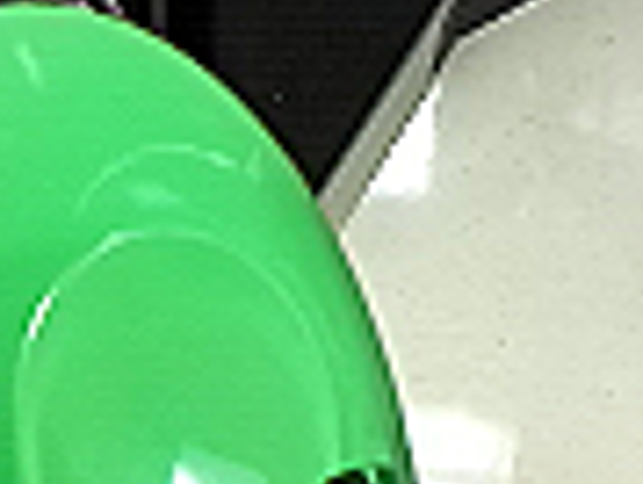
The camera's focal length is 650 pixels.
Find out if the green bowl near x=54, y=328 is farther than 100 millimetres from the camera
Answer: yes
Identify whichever of point x=487, y=126 and point x=357, y=32 lies farther from the camera.
Answer: point x=487, y=126
What's the distance to point x=458, y=140 from the camera position in mm? Just the number.
Answer: 714
What's the distance to point x=502, y=256 from the camera position in mm? Just the number.
Answer: 744
Depth of point x=603, y=314 minus depth of point x=372, y=458 in mm? Just the number.
Answer: 615
Less than 400 millimetres between the lens and point x=162, y=148?
Answer: yes
How far are the green bowl near x=54, y=328 and point x=502, y=256 from each other in mm? Just the number.
Answer: 625
How far is point x=458, y=140 away from point x=603, y=314 in mm? Just the number.
Answer: 247
